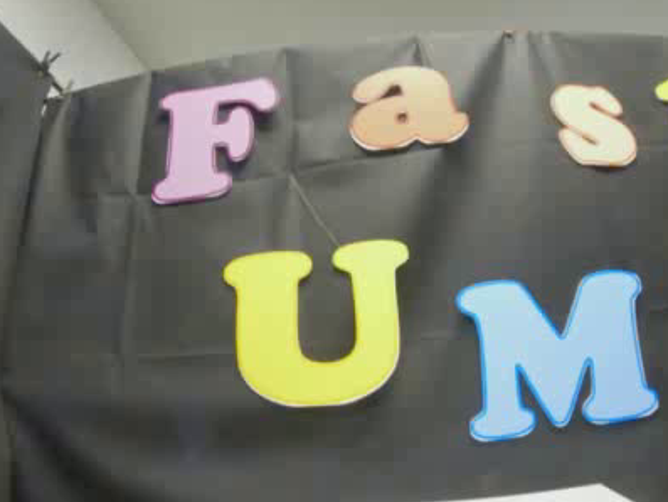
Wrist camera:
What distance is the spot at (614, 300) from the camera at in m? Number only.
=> 0.944
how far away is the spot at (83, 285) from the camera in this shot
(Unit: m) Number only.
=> 1.073
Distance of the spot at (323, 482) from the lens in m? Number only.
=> 0.865
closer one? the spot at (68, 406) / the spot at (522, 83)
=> spot at (68, 406)
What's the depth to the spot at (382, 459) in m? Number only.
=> 0.874
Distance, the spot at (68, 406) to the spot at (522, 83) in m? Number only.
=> 1.339
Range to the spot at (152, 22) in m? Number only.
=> 2.772
